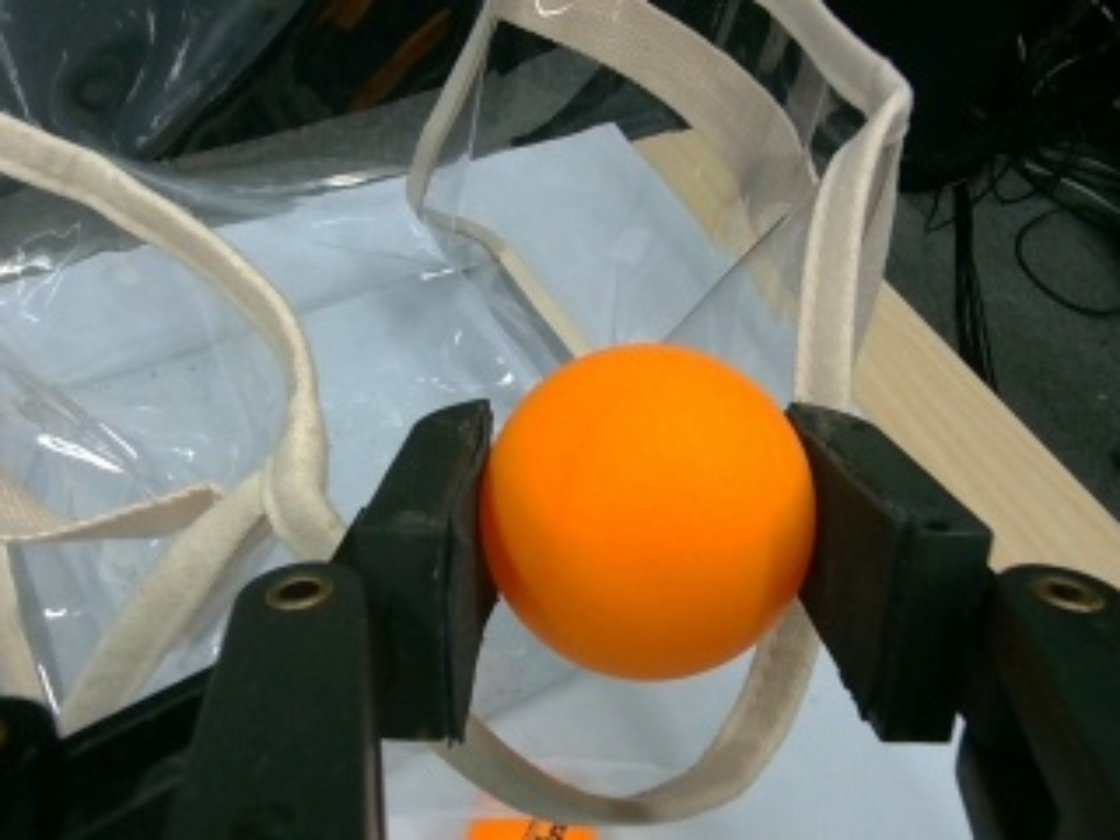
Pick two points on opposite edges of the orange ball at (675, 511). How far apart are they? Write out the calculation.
Physical span ≈ 3.7 cm
Opposite edges: (481, 511), (813, 511)
Span in the image = 813 − 481 = 332 px
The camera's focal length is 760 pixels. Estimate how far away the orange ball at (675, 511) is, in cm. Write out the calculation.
Depth = focal length × physical span ÷ span in the image = 760 × 3.7 ÷ 332 = 8.5 cm
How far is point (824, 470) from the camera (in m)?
0.087
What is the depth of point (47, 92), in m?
0.214
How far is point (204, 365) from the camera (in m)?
0.330
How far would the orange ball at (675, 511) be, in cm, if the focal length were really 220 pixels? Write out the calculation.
Depth = focal length × physical span ÷ span in the image = 220 × 3.7 ÷ 332 = 2.5 cm
